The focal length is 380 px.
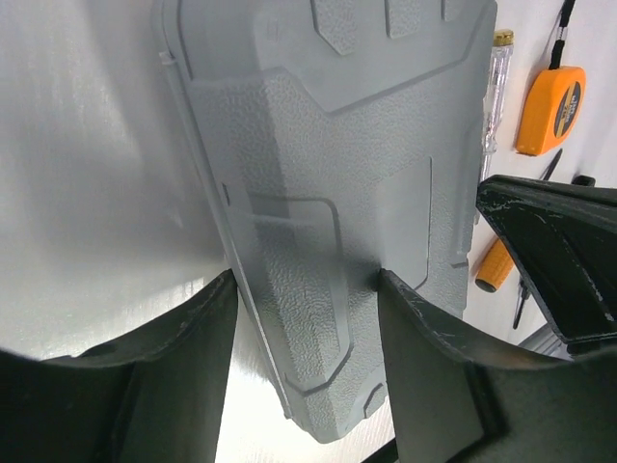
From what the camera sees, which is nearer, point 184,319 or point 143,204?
point 184,319

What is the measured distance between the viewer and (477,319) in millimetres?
388

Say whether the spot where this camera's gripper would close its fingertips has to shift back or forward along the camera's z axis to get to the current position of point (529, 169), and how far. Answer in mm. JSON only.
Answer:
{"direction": "forward", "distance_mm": 183}

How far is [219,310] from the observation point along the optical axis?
11.4 cm

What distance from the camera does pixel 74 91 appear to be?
0.107 m

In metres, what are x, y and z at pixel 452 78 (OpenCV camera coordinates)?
(0.052, -0.054, 0.134)

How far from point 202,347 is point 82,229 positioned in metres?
0.059

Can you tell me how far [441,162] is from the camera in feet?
0.488

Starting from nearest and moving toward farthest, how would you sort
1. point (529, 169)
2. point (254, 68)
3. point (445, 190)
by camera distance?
point (254, 68)
point (445, 190)
point (529, 169)

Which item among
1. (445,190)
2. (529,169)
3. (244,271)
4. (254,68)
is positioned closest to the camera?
(254,68)

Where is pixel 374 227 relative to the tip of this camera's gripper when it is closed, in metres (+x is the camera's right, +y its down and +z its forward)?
(0.026, -0.019, -0.014)

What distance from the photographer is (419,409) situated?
0.293 ft

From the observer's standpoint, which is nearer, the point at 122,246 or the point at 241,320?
the point at 122,246

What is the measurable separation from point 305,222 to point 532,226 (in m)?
0.118

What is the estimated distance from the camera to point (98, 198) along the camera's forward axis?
0.121 m

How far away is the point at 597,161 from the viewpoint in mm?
460

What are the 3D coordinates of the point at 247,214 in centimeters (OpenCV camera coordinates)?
(-1.7, -0.4, 10.8)

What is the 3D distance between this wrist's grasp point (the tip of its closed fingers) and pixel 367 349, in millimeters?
43

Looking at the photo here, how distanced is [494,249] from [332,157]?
10.84 inches

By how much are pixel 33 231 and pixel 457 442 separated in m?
0.124

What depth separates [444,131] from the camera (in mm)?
143

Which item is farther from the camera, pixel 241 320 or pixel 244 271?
pixel 241 320

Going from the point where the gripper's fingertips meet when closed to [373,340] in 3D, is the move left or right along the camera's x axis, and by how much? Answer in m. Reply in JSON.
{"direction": "right", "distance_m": 0.030}

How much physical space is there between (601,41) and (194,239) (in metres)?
0.394

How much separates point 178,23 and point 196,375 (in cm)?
8.2

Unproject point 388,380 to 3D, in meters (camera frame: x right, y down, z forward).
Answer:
(0.027, 0.050, 0.124)

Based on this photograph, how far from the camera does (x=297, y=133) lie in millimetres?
101
